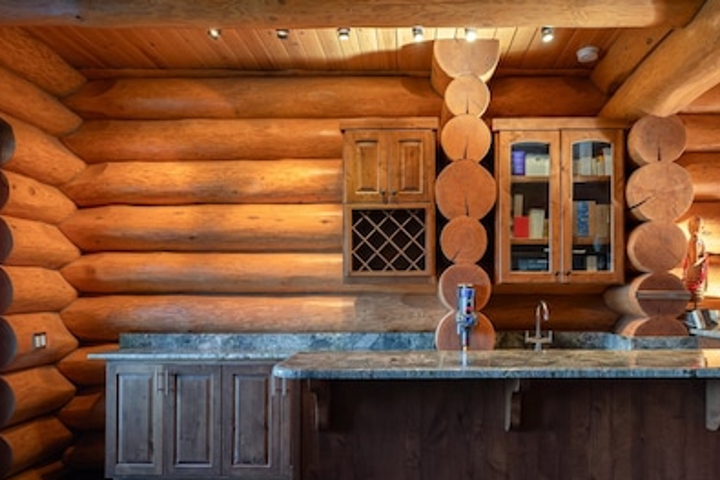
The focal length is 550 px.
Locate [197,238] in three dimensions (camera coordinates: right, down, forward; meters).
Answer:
(-1.29, 0.00, 4.63)

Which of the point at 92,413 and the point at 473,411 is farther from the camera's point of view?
the point at 92,413

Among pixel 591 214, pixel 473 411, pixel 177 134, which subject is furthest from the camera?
pixel 177 134

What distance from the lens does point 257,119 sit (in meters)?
4.69

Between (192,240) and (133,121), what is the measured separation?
1.10 m

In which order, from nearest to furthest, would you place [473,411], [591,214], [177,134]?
[473,411]
[591,214]
[177,134]

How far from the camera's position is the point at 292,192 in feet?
15.0

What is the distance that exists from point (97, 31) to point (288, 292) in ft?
7.43

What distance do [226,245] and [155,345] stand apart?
98 centimetres

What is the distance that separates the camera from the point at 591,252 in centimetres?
393

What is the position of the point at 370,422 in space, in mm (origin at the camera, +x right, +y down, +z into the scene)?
(52, 810, 2393)

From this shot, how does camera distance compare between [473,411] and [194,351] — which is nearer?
[473,411]

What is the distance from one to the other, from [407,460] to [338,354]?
586 mm

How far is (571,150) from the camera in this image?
394 cm

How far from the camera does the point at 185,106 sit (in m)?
4.71

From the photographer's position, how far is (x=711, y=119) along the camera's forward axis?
4293mm

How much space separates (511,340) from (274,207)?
2.19 meters

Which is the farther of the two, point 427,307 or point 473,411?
point 427,307

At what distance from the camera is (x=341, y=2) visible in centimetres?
299

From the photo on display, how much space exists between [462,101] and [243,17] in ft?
4.95

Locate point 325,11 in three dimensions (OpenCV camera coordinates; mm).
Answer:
(-167, -1178, 3023)

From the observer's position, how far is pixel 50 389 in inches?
170

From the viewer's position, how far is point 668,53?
3087 mm
